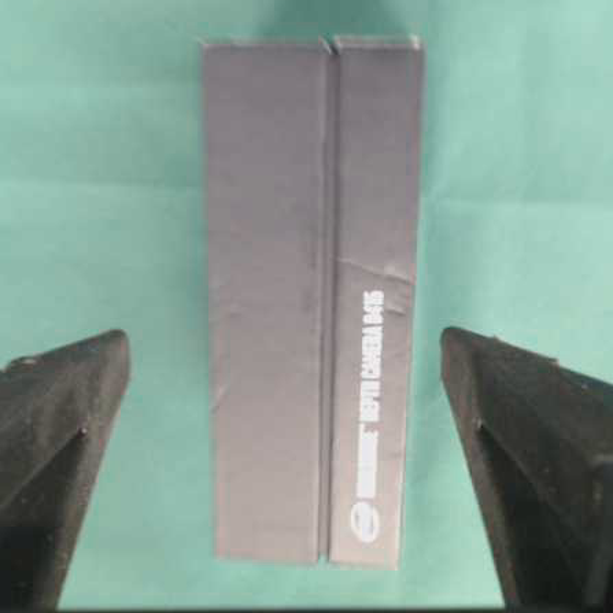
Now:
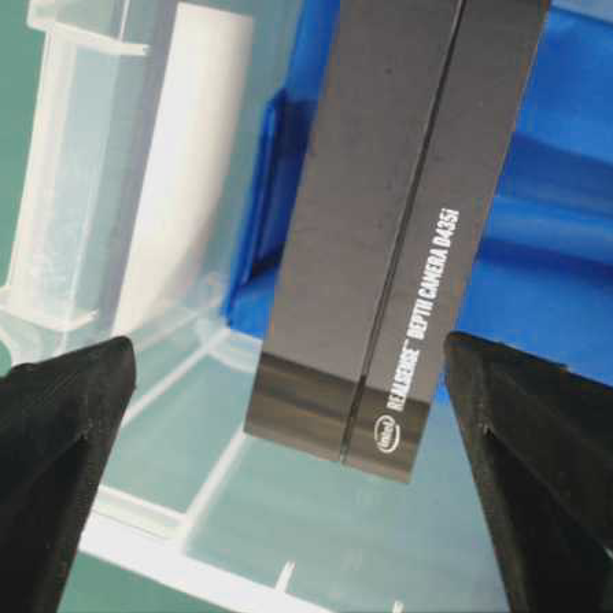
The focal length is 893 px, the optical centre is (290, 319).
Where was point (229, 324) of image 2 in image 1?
out of view
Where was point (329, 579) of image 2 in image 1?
out of view
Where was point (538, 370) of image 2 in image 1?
on the gripper
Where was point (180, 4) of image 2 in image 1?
out of view
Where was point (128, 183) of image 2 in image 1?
out of view
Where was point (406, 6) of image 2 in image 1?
out of view
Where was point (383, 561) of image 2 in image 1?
out of view
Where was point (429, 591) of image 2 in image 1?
out of view
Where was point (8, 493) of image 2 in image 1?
on the gripper
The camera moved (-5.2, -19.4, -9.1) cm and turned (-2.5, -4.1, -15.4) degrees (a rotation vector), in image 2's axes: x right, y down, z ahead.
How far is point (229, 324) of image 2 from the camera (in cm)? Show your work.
Same point in image 1: out of view, so can't triangulate
Estimated depth ≈ 35.7 cm
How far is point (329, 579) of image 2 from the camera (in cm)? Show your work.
Same point in image 1: out of view, so can't triangulate
Estimated depth ≈ 24.6 cm
